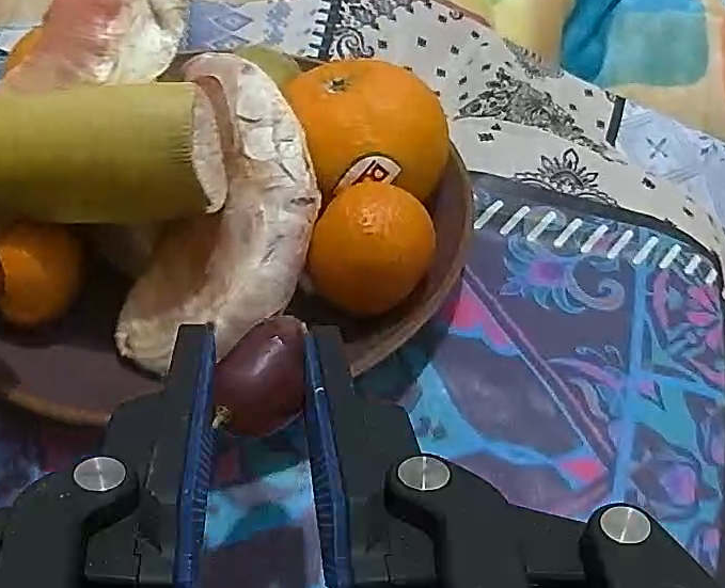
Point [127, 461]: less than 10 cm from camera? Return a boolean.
true
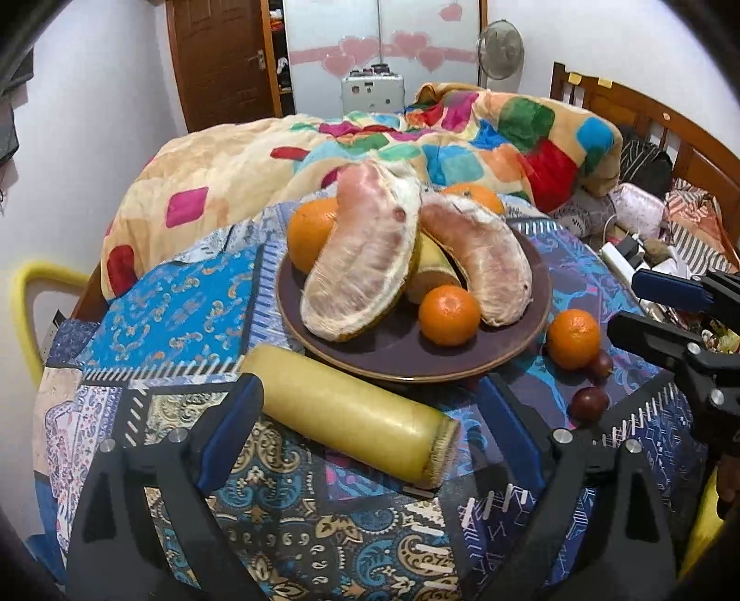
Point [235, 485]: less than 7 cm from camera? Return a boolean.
false
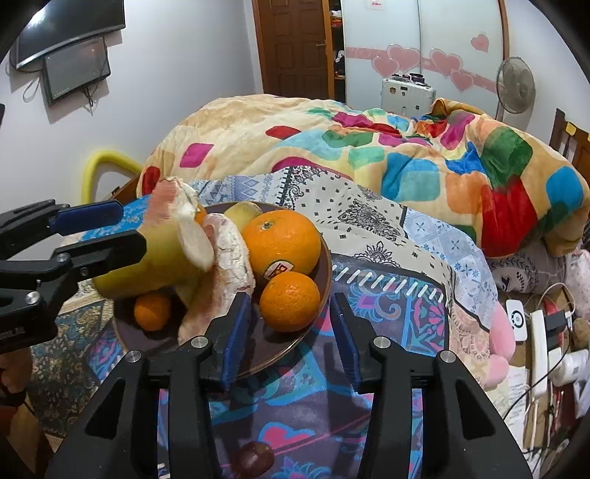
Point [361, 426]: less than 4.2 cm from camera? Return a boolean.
false
